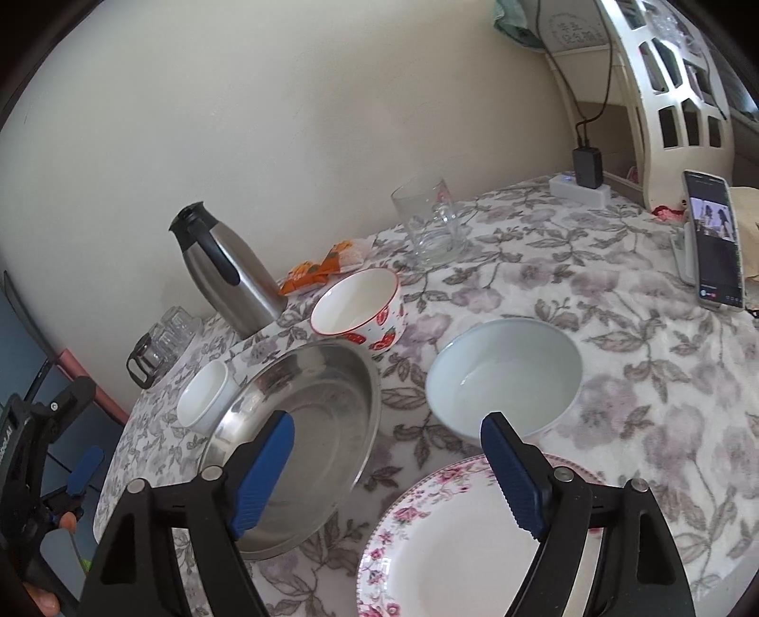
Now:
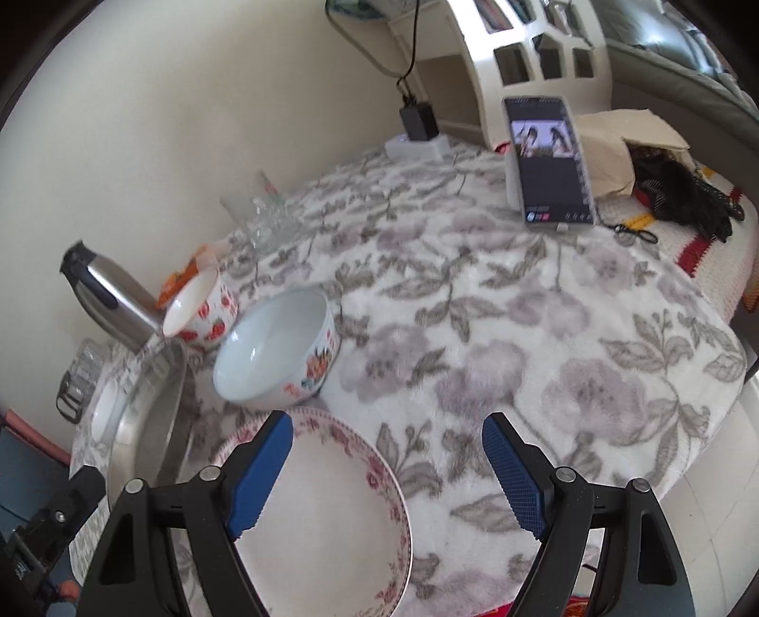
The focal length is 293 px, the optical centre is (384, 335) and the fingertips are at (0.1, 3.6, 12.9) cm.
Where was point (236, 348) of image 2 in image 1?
[447, 369]
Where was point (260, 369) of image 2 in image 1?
[474, 396]
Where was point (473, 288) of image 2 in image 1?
[666, 352]
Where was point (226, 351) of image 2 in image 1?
[438, 370]
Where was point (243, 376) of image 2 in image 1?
[452, 402]
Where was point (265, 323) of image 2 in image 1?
[476, 348]
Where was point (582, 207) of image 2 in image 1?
[737, 290]
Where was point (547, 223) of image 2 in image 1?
[713, 301]
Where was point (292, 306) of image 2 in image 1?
[518, 337]
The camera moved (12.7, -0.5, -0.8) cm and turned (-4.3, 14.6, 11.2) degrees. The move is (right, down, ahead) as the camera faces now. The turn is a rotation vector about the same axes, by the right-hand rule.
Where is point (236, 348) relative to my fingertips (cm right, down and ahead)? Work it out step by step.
Same point in image 1: (447, 369)
Lens distortion: too large to triangulate
Estimated depth ≈ 23.9 cm
Right of the camera ≈ -13.3 cm
Down from the camera ≈ 1.2 cm
Offset = (right, down, depth) - fingertips = (-13.3, 1.2, 23.9) - (0.1, 3.6, 12.9) = (-13.4, -2.4, 11.0) cm
Between the fingers? no
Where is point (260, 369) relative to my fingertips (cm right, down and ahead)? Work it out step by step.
Same point in image 1: (474, 396)
Lens distortion: too large to triangulate
Estimated depth ≈ 24.3 cm
Right of the camera ≈ -11.1 cm
Down from the camera ≈ 3.0 cm
Offset = (right, down, depth) - fingertips = (-11.1, 3.0, 24.3) - (0.1, 3.6, 12.9) = (-11.2, -0.6, 11.4) cm
Between the fingers? no
